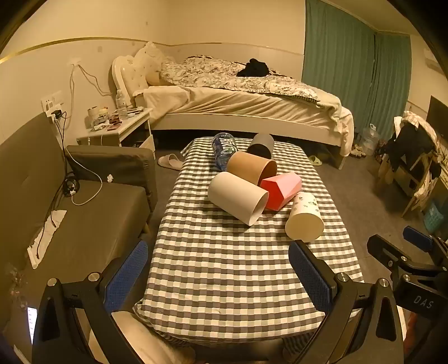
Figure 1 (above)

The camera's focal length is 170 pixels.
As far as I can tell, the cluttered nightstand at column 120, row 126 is 85.0 centimeters from the camera.
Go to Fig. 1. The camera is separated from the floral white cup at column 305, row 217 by 26.2 centimeters.
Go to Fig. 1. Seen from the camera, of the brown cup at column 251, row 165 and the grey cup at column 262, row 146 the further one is the grey cup.
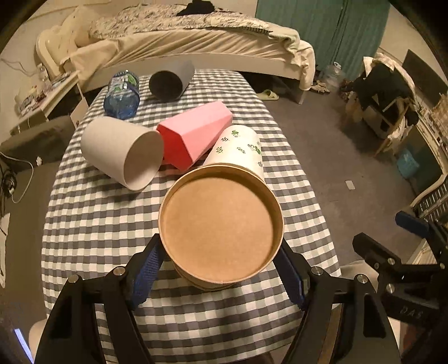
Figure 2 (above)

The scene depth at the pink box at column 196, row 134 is 17.7 centimeters.
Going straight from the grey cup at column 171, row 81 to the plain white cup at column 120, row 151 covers 20.7 centimeters.
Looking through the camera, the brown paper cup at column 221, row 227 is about 10.0 centimeters away.
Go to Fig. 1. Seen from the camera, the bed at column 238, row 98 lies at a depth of 115.2 centimeters.
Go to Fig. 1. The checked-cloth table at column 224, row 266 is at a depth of 25.6 centimeters.
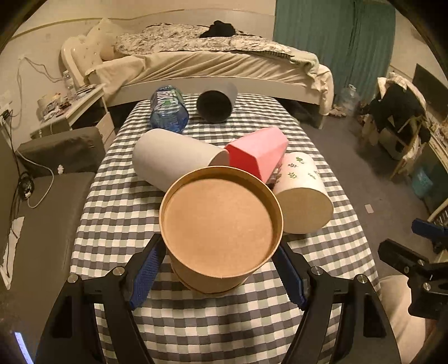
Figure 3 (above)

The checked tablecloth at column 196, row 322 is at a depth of 12.3 centimeters.
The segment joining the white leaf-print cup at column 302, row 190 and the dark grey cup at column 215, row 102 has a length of 24.0 centimeters.
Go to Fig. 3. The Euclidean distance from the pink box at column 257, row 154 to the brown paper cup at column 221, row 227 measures 10.3 centimeters.
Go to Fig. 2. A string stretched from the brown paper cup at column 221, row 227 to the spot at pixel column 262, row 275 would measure 9.8 centimeters.
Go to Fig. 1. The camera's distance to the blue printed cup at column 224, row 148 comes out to 40.6 centimeters.
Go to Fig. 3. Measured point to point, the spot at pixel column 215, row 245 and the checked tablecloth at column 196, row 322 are 9.5 centimeters apart.
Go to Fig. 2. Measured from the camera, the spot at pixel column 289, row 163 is 23.5 centimeters away.
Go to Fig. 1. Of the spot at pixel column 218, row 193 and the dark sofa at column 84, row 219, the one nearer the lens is the spot at pixel column 218, row 193.
